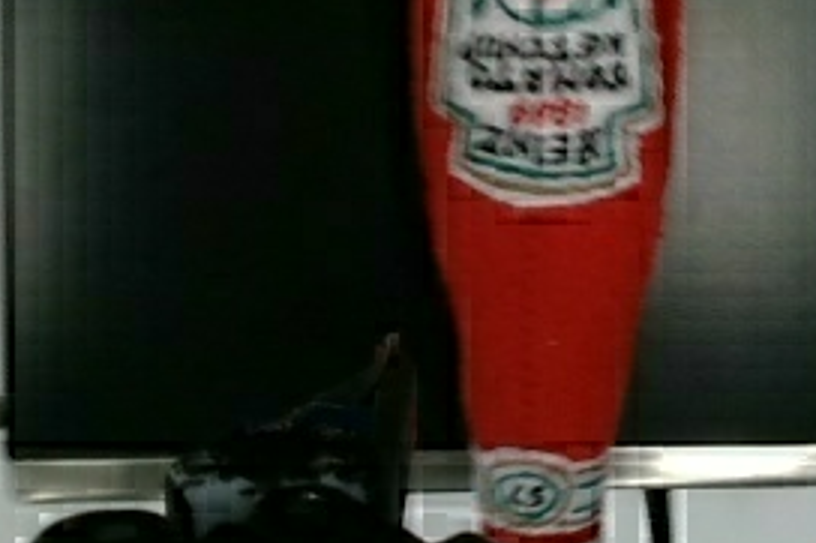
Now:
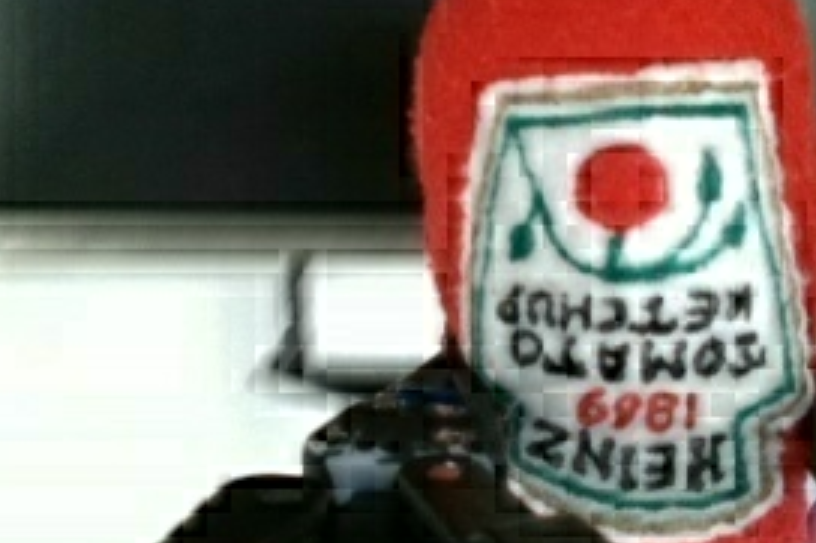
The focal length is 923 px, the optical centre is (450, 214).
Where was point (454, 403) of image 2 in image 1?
on the gripper
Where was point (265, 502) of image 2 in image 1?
on the gripper
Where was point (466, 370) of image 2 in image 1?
on the gripper
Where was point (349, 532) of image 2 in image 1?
on the gripper
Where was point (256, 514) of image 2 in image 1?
on the gripper
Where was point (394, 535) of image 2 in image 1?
on the gripper
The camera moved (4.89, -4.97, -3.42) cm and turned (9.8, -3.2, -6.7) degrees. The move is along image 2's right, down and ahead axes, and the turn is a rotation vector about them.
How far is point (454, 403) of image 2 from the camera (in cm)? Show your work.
In image 1: it moves with the camera, so can't triangulate
Depth ≈ 13.4 cm
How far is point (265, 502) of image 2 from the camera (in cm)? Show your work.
In image 1: it moves with the camera, so can't triangulate
Depth ≈ 10.1 cm
